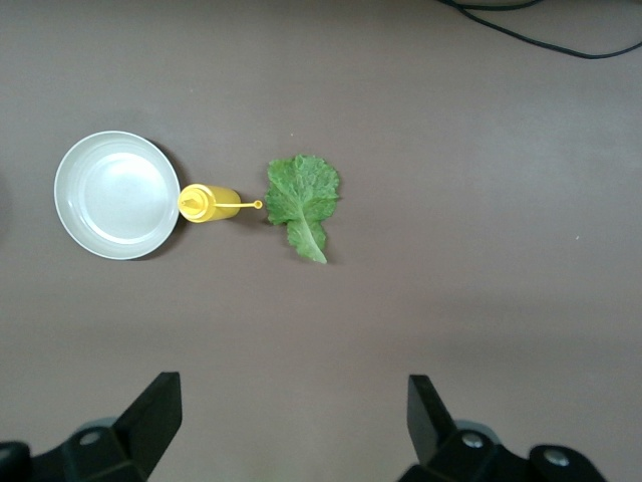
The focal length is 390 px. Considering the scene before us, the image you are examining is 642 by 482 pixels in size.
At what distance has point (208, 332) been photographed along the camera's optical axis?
0.65 metres

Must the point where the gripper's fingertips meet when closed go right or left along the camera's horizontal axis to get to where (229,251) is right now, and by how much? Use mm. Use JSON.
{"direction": "left", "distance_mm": 142}

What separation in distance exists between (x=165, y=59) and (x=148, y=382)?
1.731ft

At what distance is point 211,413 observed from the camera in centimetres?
66.2

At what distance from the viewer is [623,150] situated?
59.7 centimetres

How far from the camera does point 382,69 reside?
23.33 inches

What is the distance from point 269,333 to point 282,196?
22.8 cm

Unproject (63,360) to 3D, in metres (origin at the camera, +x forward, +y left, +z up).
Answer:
(0.657, 0.444, -0.202)

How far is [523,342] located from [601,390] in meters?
0.16

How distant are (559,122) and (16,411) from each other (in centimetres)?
101.9

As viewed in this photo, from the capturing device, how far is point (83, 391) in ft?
2.17

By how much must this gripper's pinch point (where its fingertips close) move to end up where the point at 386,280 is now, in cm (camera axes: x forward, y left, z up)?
(46.5, -11.3, -0.2)

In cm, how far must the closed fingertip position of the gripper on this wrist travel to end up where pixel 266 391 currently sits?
53.4

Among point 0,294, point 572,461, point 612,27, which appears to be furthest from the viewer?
point 0,294

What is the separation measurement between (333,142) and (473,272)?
0.31 meters

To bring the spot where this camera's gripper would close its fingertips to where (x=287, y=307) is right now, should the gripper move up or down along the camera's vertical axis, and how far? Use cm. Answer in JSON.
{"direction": "down", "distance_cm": 4.7}

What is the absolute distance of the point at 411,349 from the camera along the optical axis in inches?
25.23

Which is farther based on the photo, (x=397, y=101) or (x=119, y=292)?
(x=119, y=292)

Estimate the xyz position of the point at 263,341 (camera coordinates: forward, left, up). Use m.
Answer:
(0.646, 0.100, -0.165)

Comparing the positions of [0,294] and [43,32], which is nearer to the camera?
[43,32]

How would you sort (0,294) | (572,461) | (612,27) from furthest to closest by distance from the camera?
(0,294) > (612,27) > (572,461)

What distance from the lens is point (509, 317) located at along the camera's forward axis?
631mm

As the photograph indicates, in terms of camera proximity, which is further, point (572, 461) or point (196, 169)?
point (196, 169)

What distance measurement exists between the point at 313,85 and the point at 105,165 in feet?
1.15

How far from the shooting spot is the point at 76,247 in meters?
0.63

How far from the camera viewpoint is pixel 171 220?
0.61m

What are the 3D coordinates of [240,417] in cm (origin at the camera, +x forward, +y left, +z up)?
(66.2, 14.2, -29.9)
